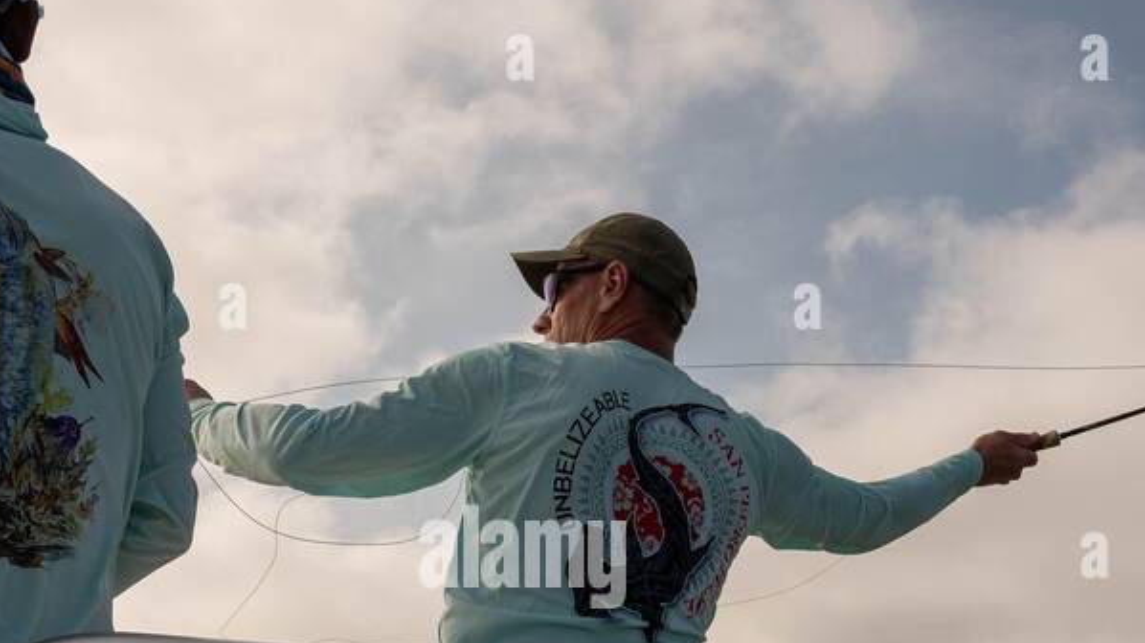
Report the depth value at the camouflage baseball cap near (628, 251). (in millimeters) That's 3108mm.
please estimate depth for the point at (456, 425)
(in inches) 114.6in.
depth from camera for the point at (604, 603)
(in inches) Maybe 111.8in.
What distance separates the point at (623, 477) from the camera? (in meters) 2.897m.
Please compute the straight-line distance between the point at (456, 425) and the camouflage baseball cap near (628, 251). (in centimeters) The distance is about 38.9cm.
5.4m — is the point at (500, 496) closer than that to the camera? yes
